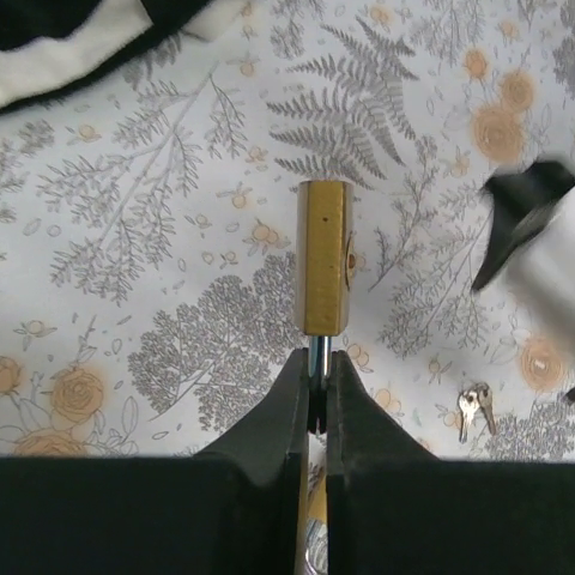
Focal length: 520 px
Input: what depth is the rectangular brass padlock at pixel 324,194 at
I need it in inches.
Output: 4.1 inches
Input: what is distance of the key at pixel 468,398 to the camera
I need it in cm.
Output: 35.3 centimeters
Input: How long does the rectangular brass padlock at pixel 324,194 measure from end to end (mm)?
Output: 31 millimeters
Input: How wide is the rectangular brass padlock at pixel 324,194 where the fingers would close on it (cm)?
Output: 1.1 centimeters
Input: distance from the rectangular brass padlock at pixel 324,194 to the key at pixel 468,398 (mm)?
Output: 284 millimeters
